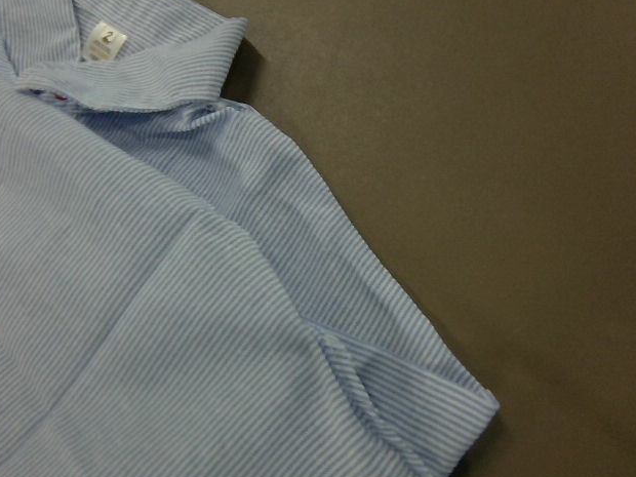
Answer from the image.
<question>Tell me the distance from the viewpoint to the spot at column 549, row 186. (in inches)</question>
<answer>7.6 in</answer>
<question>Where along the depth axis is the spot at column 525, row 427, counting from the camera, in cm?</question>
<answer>17.3 cm</answer>
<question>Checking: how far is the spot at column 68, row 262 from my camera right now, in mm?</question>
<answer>214 mm</answer>
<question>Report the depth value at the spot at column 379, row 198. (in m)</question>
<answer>0.209 m</answer>
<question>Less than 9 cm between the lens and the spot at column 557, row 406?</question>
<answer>no</answer>
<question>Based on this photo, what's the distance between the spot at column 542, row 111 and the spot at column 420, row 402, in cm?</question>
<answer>13.2 cm</answer>
